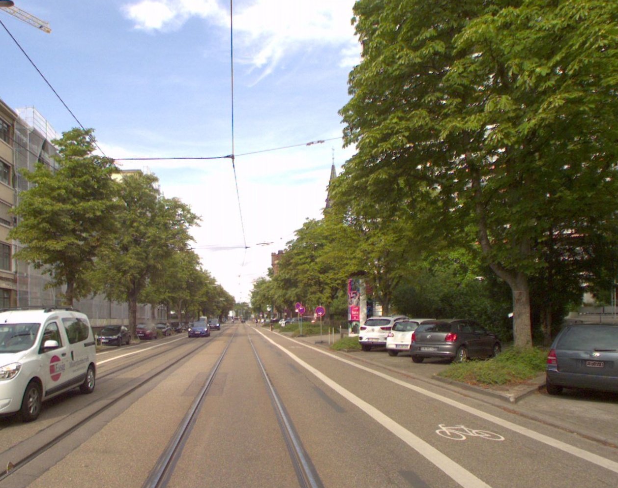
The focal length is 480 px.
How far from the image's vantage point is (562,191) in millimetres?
17213

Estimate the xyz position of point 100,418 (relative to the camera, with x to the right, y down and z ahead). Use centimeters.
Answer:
(-322, 262, 662)

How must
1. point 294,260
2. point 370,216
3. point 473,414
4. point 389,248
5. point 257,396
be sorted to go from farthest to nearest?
1. point 294,260
2. point 370,216
3. point 389,248
4. point 257,396
5. point 473,414

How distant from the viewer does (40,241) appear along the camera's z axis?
2140 centimetres

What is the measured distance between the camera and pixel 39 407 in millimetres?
6842

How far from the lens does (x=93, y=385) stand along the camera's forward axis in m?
9.60

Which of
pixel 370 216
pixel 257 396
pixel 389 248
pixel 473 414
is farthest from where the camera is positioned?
pixel 370 216

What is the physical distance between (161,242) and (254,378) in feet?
80.8

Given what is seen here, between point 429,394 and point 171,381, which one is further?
point 171,381

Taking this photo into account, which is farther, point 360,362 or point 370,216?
point 370,216

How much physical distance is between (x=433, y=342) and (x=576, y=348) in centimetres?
664

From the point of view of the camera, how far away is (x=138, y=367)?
14399 mm

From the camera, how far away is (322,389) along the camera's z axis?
10.0 metres

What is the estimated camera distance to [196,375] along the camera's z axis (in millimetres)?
12326

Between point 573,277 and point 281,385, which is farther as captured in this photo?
point 573,277

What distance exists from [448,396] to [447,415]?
6.52 feet

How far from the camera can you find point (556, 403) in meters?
8.99

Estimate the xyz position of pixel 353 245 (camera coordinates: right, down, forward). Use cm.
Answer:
(216, 21, 2684)

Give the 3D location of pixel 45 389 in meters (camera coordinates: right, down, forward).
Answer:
(-4.29, 2.30, 6.95)

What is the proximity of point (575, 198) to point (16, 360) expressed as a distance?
1335cm

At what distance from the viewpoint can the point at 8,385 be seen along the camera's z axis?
21.1ft

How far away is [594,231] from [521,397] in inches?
398

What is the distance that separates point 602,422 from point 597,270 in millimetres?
12993
